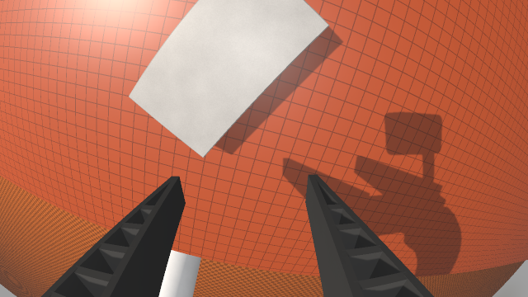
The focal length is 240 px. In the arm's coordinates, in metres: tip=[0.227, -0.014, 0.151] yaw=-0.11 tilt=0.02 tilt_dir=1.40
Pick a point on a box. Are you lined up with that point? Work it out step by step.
Box: pixel (223, 64)
Going straight down, the gripper lands at: (250, 126)
Error right in the image ≈ -0.016 m
Error up in the image ≈ 0.058 m
Image right, in the arm's axes = (cos(yaw), sin(yaw)) = (cos(-0.11), sin(-0.11)) = (0.994, -0.110)
Image up, in the arm's axes = (-sin(yaw), cos(yaw)) = (0.110, 0.994)
Move = error right · image right + error up · image up = -0.016 · (0.994, -0.110) + 0.058 · (0.110, 0.994) = (-0.010, 0.059) m
New position = tip + move = (0.227, -0.014) + (-0.010, 0.059) = (0.217, 0.045) m
Length of the move = √((-0.010)² + 0.059²) = 0.060 m
Lined up (within 0.02 m)? 0.060 ≥ 0.02, so no
